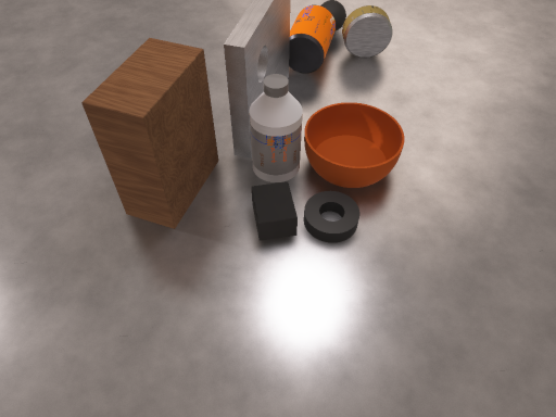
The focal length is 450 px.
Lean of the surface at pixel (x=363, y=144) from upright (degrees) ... 89 deg
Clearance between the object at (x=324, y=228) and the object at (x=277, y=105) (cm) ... 5 centimeters
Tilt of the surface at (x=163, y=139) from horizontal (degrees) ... 90 deg
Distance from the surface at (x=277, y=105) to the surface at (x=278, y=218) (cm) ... 14 centimeters
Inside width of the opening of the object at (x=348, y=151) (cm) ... 13 centimeters
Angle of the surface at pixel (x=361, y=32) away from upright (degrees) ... 0 deg
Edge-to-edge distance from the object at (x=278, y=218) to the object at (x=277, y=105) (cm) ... 3 centimeters
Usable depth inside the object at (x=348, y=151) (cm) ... 5 centimeters
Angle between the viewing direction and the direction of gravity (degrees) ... 40 deg
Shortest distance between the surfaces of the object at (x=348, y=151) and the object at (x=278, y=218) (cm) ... 5 centimeters
